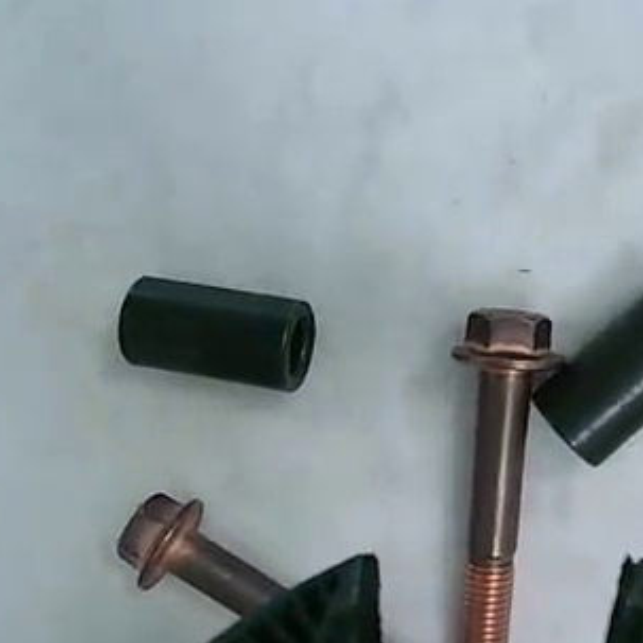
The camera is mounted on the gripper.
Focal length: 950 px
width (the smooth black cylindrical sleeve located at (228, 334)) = 1.6 centimetres.
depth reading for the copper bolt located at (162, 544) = 19.1 centimetres.
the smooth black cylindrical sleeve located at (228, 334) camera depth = 17.5 centimetres.
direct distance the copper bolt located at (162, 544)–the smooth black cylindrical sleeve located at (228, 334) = 4.6 centimetres.
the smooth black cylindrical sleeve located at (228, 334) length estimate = 3.7 centimetres.
